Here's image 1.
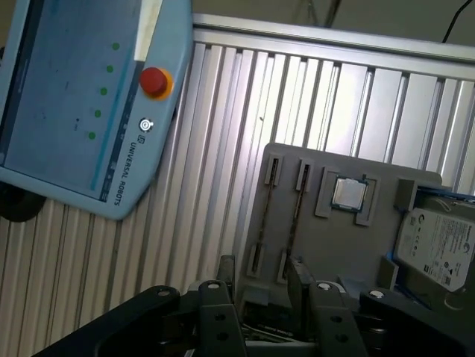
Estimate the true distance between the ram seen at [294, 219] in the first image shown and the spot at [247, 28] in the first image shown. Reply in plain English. roughly 9.3 inches
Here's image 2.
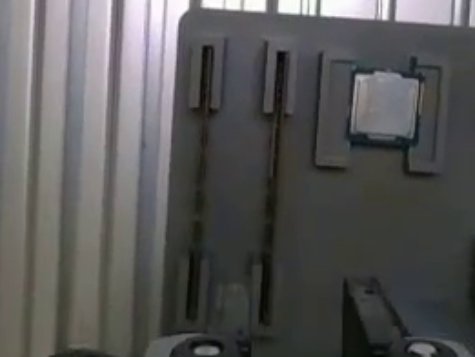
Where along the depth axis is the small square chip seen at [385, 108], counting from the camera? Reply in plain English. I'd estimate 13.9 inches.
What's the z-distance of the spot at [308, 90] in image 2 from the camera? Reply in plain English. The camera is 14.1 inches from the spot at [308, 90] in image 2.
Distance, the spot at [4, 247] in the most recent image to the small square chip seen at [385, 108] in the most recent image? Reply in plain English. Around 8.2 inches.
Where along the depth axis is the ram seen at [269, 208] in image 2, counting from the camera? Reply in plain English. It's roughly 14.4 inches from the lens.
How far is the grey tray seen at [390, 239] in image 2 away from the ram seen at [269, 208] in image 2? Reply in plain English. My estimate is 2.5 inches.
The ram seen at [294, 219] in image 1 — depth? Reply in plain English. 13.6 inches, roughly.
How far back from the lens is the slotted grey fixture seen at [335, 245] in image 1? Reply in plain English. The depth is 13.6 inches.
